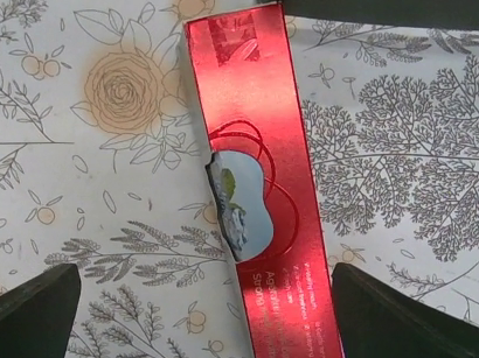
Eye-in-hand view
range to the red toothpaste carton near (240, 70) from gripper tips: 87 millimetres
